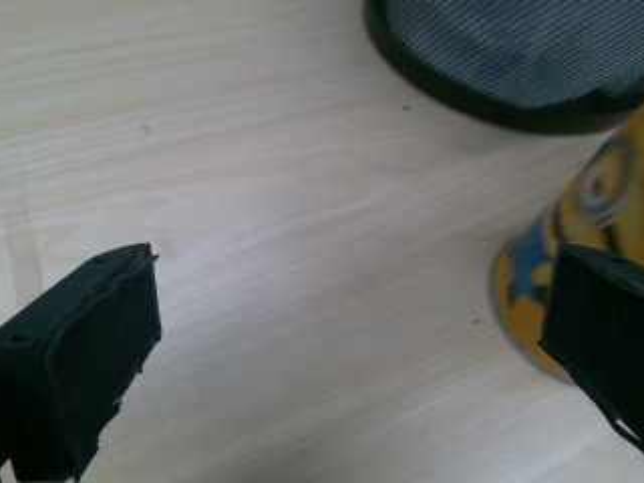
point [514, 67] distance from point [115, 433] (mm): 232
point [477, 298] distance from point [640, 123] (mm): 90
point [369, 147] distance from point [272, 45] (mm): 94
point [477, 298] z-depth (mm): 189
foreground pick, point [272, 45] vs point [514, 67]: point [514, 67]
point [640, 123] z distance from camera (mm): 123
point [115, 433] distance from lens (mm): 148
